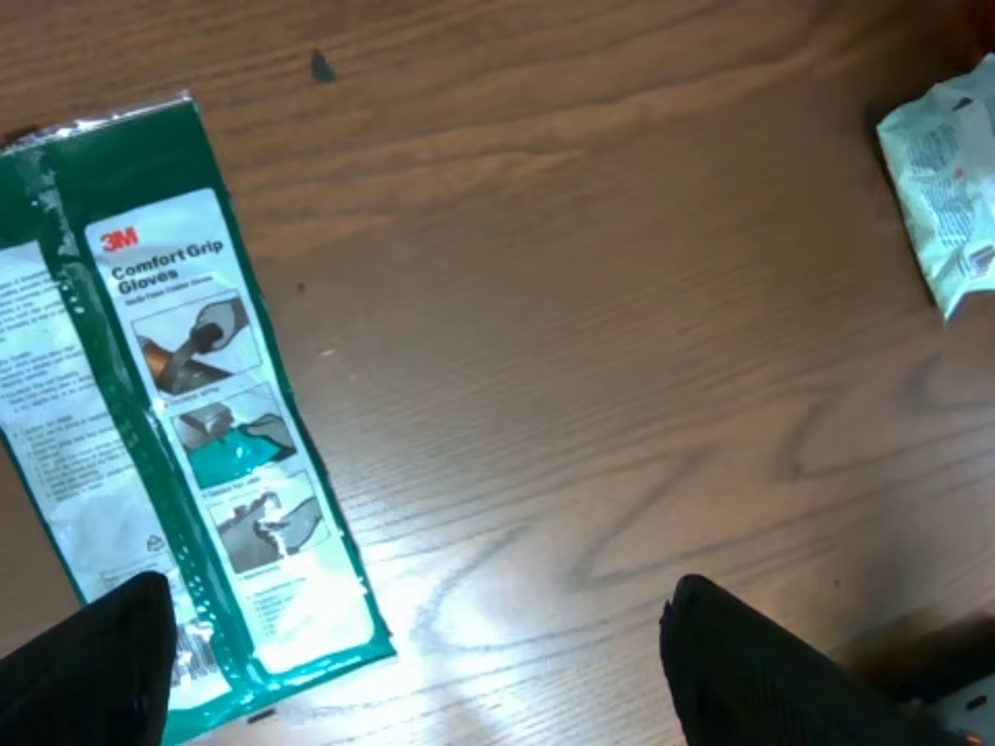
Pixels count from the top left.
Query: Which way should I jog the tool to line it up with the packet near (75,245), left or right?
Result: Left.
Query: Which way should I jog the tool to line it up with the barcode near (195,662), left or right?
Result: Left.
Query: How far is the barcode near (195,662) displaced vertically from the end effector's aim, in the end effector frame?
Result: Down 20.9 centimetres.
Query: Along the approach axis only, how far from the fingertips to the barcode near (195,662)?
Result: Roughly 16.9 centimetres.
Query: How far should I advance the hand so its fingertips are level with the packet near (75,245)?
Result: Roughly 22.7 centimetres.
